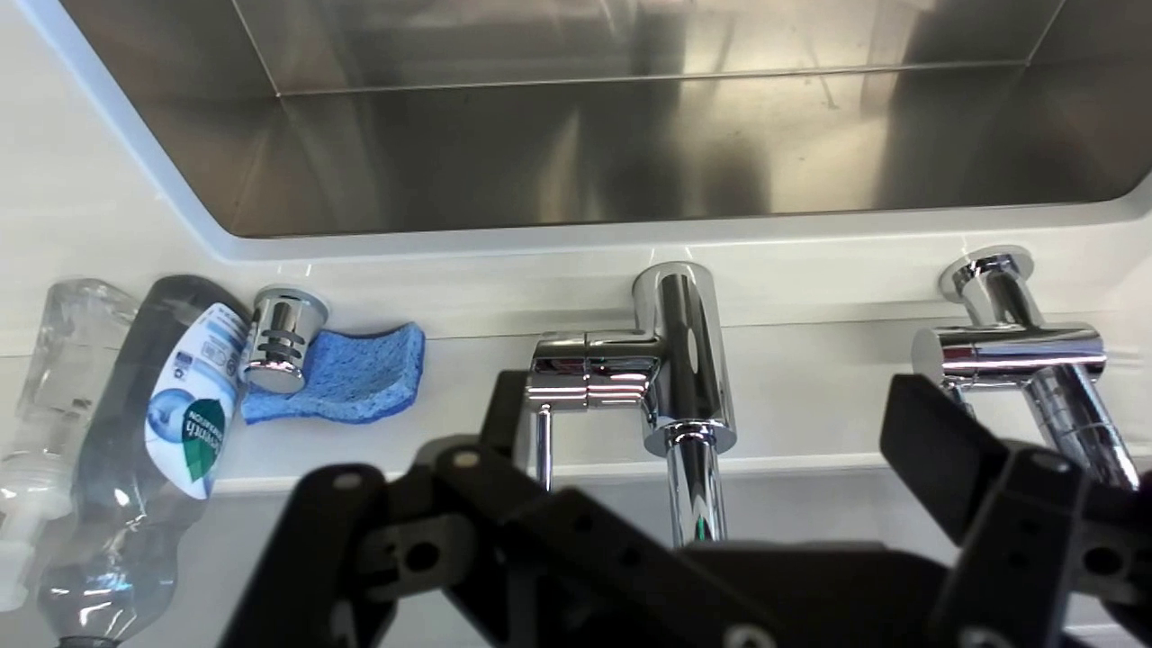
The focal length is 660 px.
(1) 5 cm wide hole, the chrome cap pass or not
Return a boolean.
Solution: true
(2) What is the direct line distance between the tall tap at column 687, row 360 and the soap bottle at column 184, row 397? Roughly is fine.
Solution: 28 cm
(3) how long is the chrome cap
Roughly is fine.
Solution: 7 cm
